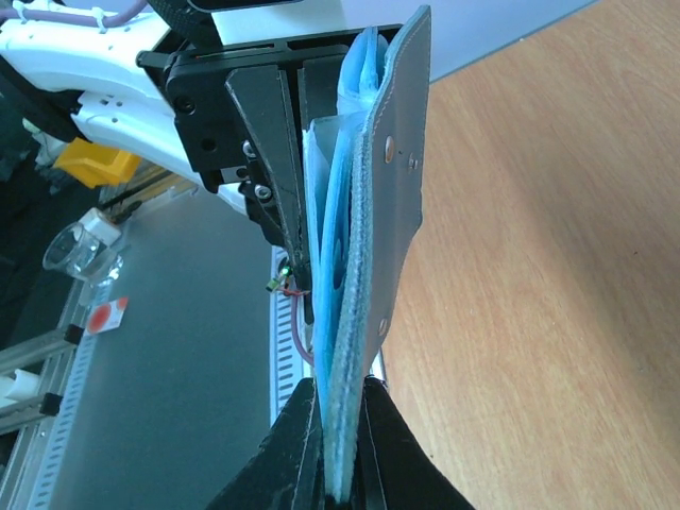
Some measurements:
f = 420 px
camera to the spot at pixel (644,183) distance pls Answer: ~38.6cm.
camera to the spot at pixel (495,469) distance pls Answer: ~32.3cm.
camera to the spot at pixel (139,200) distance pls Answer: ~84.1cm.
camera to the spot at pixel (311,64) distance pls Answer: ~14.7cm.
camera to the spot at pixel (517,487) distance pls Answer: ~31.1cm.
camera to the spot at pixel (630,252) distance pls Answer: ~36.0cm.
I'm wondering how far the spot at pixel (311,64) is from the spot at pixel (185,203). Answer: ~66.5cm.
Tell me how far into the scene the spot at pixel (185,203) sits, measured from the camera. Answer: ~75.6cm.
